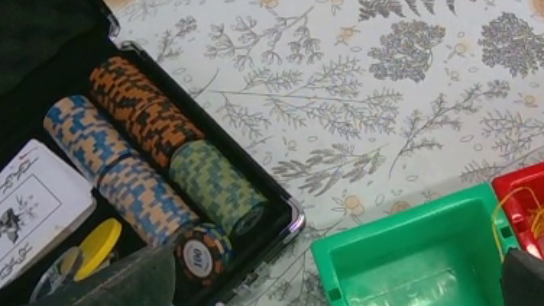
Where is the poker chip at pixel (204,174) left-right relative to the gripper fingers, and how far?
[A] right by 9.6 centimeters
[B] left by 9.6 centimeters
B
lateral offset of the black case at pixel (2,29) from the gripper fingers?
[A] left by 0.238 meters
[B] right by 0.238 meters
A
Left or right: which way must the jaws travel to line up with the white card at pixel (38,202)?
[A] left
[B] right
A
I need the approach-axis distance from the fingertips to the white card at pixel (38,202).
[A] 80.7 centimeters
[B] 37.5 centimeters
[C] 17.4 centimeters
C
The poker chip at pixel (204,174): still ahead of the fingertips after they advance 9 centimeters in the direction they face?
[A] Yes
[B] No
A
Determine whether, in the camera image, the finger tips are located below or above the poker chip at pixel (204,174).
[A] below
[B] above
A
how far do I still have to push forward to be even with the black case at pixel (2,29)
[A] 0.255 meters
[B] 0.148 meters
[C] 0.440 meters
A
